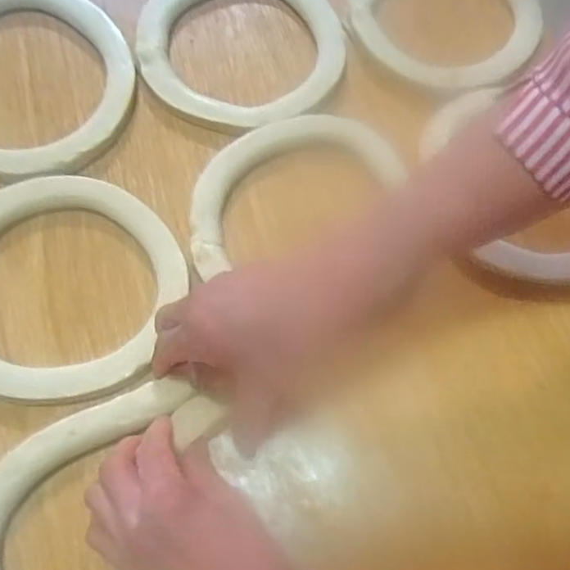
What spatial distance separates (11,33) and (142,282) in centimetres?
24.8

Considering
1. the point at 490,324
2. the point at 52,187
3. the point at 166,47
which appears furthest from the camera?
the point at 166,47

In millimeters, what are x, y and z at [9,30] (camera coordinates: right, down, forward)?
(-223, -205, 542)

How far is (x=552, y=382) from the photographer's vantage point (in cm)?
41.3

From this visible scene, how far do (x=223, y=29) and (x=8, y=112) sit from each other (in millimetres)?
189

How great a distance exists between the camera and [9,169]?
1.571ft

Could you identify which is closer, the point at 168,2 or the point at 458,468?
the point at 458,468

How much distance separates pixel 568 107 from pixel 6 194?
374 mm

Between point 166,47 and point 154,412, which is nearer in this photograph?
point 154,412

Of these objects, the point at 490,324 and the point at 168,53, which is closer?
the point at 490,324

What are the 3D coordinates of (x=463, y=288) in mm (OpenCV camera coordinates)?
(131, 3, 443)

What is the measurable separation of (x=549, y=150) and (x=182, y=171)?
0.287 m

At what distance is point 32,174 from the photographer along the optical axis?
478 millimetres

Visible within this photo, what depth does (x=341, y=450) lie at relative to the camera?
1.324 feet

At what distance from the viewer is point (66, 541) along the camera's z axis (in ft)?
1.264

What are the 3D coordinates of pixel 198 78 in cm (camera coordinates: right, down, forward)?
(-7.1, -17.2, 54.2)

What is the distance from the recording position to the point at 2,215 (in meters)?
0.464

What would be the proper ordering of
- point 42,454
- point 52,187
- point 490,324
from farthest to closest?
point 52,187
point 490,324
point 42,454

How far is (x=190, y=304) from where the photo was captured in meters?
0.362

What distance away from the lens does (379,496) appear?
0.392m

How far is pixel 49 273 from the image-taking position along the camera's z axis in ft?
1.523

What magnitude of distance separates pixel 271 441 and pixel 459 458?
0.417 ft

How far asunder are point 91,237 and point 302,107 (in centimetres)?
19.3
